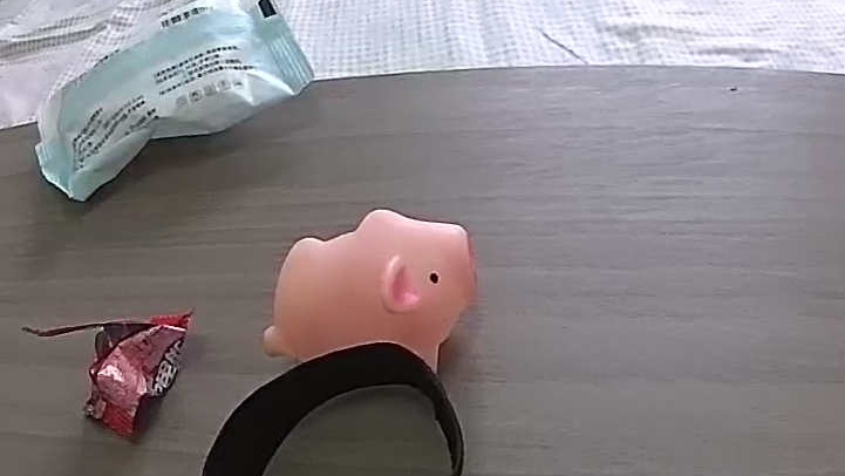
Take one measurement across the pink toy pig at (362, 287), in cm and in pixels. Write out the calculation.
Physical size ≈ 4.6 cm
Opposite edges: (276, 281), (476, 295)
Size in pixels = √((476 - 276)² + (295 - 281)²) = 200 px
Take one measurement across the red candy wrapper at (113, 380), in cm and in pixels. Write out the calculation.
Physical size ≈ 2.9 cm
Opposite edges: (108, 323), (118, 433)
Size in pixels = √((118 - 108)² + (433 - 323)²) = 110 px
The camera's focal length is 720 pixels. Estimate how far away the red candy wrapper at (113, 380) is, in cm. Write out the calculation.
Depth = focal length × physical size / size in pixels = 720 × 2.9 / 110 = 19.0 cm
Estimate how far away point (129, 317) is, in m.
0.207
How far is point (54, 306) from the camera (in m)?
0.219
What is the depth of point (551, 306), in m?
0.175
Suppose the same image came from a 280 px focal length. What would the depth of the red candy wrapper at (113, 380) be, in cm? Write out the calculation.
Depth = focal length × physical size / size in pixels = 280 × 2.9 / 110 = 7.4 cm
